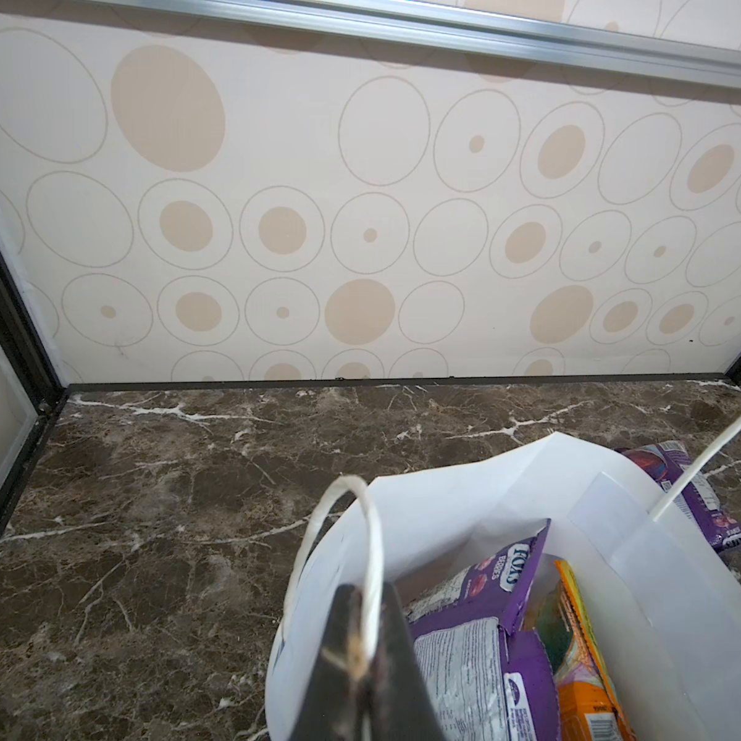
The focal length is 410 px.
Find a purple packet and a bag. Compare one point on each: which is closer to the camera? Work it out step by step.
Purple packet: at (486, 590), depth ~ 25.3 cm
Bag: at (704, 677), depth ~ 19.0 cm
Compare the depths: 19.0 < 25.3
Closer: bag
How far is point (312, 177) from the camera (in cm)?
48.0
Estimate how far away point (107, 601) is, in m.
0.386
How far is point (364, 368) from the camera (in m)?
0.674
